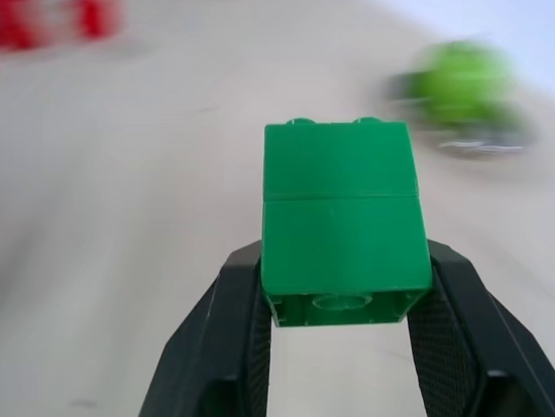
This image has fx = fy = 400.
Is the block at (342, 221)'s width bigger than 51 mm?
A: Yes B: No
B: No

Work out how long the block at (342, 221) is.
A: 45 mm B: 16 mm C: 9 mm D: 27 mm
A: 45 mm

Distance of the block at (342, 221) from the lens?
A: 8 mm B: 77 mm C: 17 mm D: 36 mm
B: 77 mm

